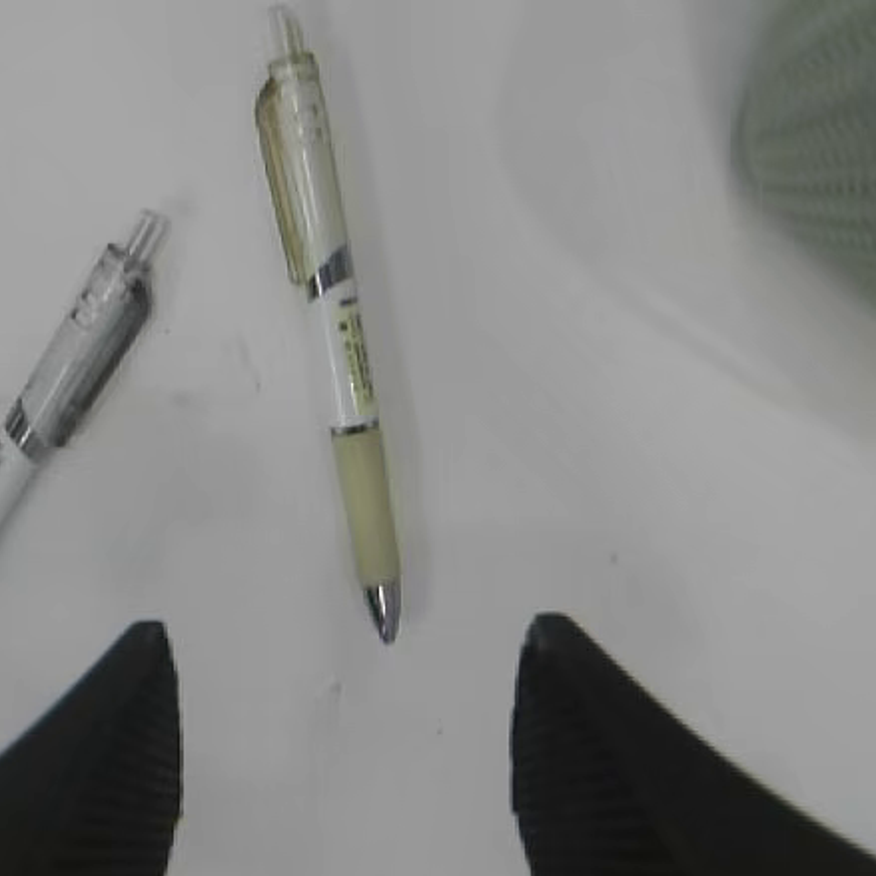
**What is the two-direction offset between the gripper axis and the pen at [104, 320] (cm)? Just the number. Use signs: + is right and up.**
(-5.2, 0.5)

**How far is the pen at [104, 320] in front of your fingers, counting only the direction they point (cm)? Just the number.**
11.9

